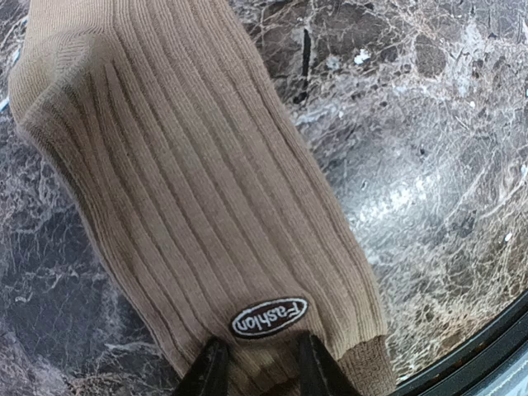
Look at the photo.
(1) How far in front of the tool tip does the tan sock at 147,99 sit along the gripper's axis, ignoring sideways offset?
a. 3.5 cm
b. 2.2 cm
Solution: b
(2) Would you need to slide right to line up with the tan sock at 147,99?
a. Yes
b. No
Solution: b
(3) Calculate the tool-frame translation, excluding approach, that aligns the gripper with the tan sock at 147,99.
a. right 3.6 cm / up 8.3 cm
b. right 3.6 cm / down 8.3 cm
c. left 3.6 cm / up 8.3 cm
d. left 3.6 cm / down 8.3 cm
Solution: c
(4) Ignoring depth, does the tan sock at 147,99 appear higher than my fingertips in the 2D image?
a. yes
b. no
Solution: a
